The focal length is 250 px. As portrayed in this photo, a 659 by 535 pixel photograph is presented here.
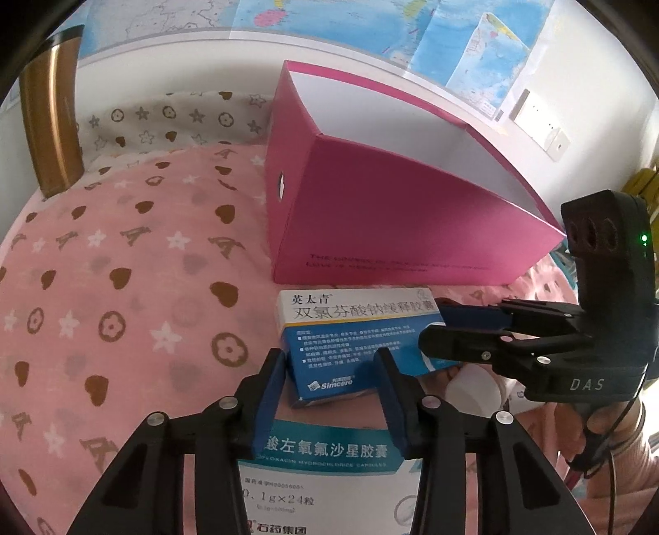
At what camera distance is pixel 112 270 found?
128mm

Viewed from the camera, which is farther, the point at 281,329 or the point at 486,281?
the point at 486,281

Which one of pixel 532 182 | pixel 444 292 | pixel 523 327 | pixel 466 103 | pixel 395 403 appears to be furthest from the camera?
pixel 532 182

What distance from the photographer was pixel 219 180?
21.0 centimetres

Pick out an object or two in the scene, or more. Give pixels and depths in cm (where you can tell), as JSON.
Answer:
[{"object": "gold tumbler", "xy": [54, 124]}, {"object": "open pink storage box", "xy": [391, 231], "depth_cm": 13.9}, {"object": "pink patterned cloth", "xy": [124, 309], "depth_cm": 11.9}]

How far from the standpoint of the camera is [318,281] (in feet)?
0.57

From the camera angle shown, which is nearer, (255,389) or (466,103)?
(255,389)

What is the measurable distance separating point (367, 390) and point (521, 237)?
0.585 ft

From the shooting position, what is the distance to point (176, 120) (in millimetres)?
223

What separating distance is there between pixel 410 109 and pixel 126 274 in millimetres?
375

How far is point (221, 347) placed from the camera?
0.13 meters

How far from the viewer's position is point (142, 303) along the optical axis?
12.7 cm

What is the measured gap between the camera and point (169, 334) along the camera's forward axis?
124mm

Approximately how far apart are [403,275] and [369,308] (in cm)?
5.6

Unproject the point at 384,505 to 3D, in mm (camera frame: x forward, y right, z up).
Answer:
(89, 27, -106)

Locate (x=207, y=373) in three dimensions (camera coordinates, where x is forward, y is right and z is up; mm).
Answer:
(120, -67, -46)

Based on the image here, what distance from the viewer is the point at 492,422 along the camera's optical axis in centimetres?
6.4

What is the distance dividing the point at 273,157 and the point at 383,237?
11.6 centimetres
